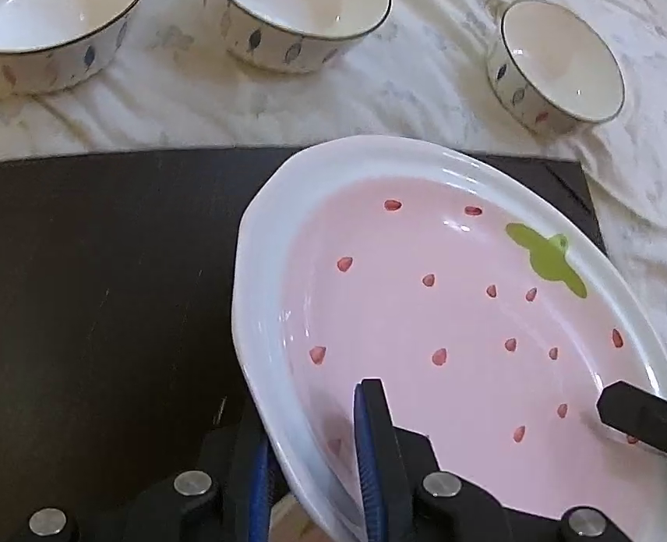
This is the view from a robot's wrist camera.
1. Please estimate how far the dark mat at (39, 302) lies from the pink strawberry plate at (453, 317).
17.3 centimetres
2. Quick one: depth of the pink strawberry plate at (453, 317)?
15.4 centimetres
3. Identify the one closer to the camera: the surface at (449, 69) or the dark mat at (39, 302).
the dark mat at (39, 302)
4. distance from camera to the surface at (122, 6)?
20.2 centimetres
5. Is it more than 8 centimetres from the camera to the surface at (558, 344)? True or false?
true
